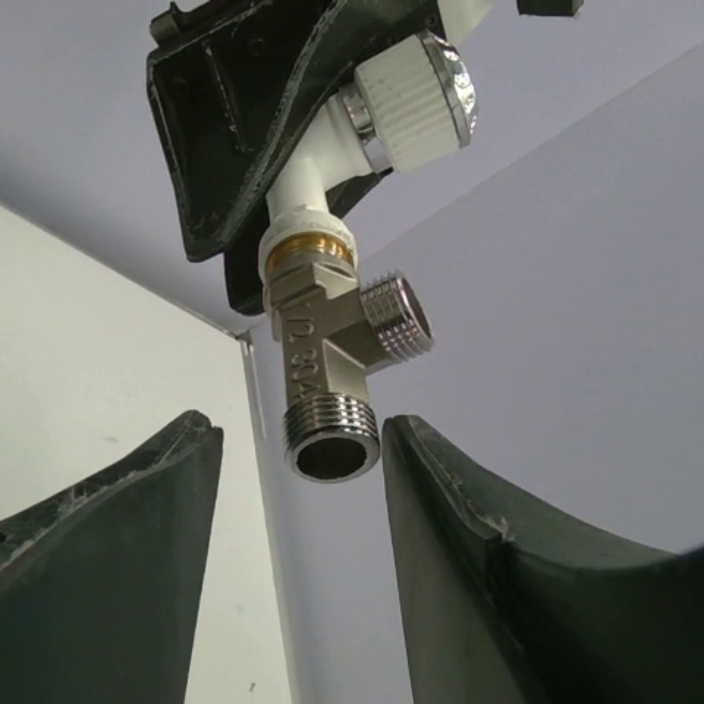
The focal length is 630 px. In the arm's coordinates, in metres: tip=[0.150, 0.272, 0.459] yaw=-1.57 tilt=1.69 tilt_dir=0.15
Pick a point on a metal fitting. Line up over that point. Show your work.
Metal fitting: at (348, 329)
Spot straight below the gripper: (300, 426)
Error right in the image ≈ -0.012 m (as if seen from straight overhead; perspective puts the point's pixel right of the landing spot)
Error up in the image ≈ 0.008 m
Image right, in the arm's axes = (cos(yaw), sin(yaw)) = (cos(-1.57), sin(-1.57)) = (0.001, -1.000)
Image up, in the arm's axes = (-sin(yaw), cos(yaw)) = (1.000, 0.001)
Move = error right × image right + error up × image up = -0.012 × (0.001, -1.000) + 0.008 × (1.000, 0.001) = (0.008, 0.012) m
New position = tip + move = (0.150, 0.272) + (0.008, 0.012) = (0.158, 0.284) m
Length of the move = √(0.008² + 0.012²) = 0.014 m
Lined up already (within 0.02 m)? 0.014 < 0.02, so yes
